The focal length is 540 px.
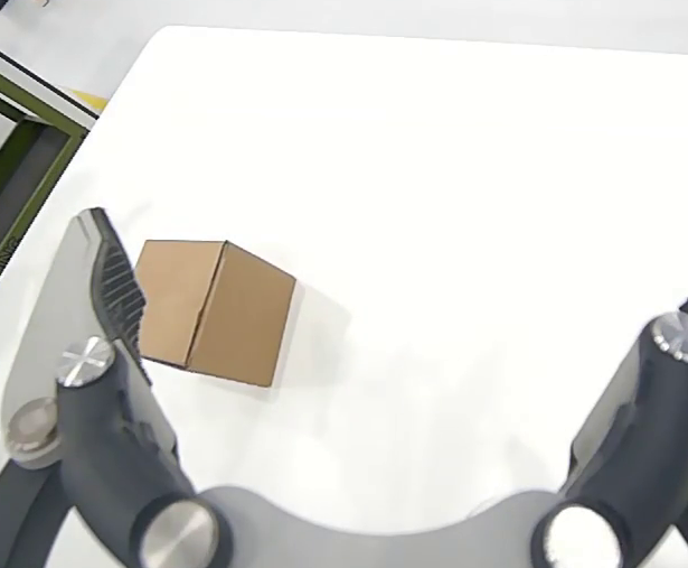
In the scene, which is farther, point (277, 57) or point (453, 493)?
point (277, 57)

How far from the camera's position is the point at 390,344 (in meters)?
0.366

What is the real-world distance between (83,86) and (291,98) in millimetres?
2173

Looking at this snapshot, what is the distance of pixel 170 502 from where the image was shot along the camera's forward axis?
0.229ft

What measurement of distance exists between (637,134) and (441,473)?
0.771ft

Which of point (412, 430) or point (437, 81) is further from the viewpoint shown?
point (437, 81)

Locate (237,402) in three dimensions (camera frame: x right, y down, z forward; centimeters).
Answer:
(-8.0, 8.4, 42.8)

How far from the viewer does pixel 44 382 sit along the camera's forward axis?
9.3 cm

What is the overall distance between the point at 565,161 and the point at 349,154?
0.602ft

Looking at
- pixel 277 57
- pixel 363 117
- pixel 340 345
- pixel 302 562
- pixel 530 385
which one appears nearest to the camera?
pixel 302 562

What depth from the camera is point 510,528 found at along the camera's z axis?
2.61 inches

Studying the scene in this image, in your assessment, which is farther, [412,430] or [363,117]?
[363,117]

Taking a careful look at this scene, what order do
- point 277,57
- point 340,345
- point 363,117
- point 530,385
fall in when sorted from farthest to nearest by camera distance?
point 277,57
point 363,117
point 340,345
point 530,385

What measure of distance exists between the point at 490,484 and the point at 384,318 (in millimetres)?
123

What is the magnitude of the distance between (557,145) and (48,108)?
104.2 centimetres

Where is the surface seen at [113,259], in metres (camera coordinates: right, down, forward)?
(-0.046, -0.005, 0.110)

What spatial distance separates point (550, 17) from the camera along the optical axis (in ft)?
3.552

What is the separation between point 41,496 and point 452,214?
1.027 feet

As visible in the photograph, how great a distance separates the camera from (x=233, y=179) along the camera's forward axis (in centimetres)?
51.3

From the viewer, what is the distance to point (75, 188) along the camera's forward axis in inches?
26.60

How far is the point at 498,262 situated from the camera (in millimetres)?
337

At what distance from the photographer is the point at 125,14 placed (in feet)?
7.690

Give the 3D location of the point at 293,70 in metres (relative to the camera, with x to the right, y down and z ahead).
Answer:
(-0.057, -0.215, 0.515)
